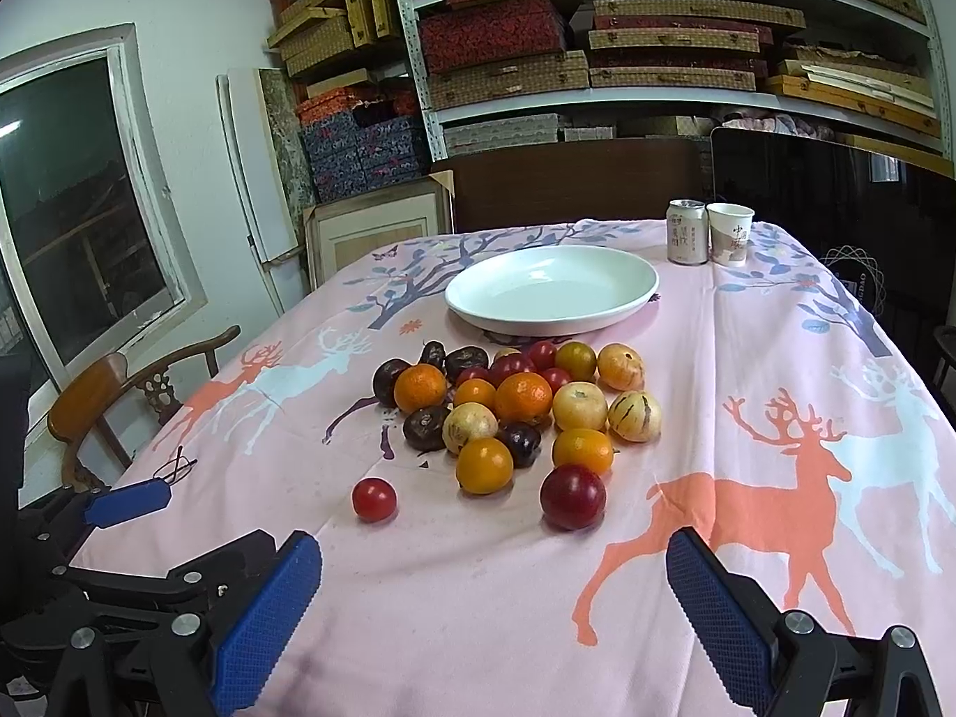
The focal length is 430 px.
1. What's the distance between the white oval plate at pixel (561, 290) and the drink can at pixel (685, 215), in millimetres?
Estimated: 222 millimetres.
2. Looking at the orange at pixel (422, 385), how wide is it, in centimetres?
roughly 4.5 centimetres
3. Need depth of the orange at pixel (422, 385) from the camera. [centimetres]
Maybe 35.6 centimetres.
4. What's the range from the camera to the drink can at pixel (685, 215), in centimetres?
Approximately 51.9 centimetres.
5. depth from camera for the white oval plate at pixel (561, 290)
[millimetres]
It's roughly 528 millimetres from the lens.
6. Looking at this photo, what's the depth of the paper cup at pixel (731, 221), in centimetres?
It's 48.8 centimetres away.
